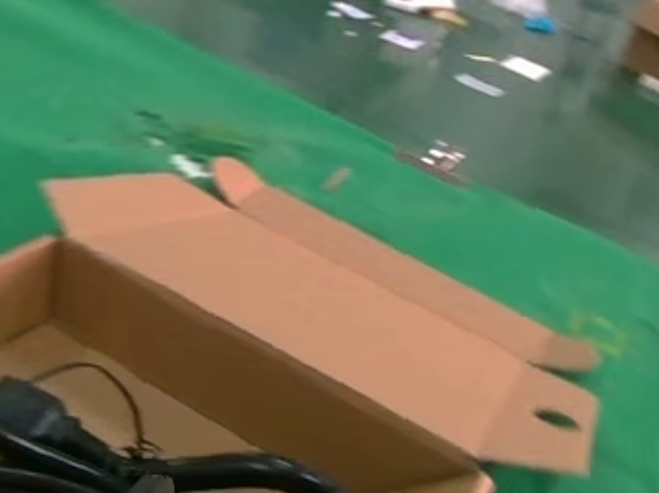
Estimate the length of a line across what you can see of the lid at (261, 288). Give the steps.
Physical size ≈ 31.7 cm
Opposite edges: (57, 183), (589, 458)
Apparent size = sqrt((589 - 57)^2 + (458 - 183)^2) = 599 px
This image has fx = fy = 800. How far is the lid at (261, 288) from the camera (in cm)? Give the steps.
Distance from the camera = focal length * physical size / apparent size = 800 * 31.7 / 599 = 42.3 cm
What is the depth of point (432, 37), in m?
3.82
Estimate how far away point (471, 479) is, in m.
0.33
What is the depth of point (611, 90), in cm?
388.2
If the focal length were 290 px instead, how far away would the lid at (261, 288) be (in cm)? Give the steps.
Distance from the camera = focal length * physical size / apparent size = 290 * 31.7 / 599 = 15.3 cm
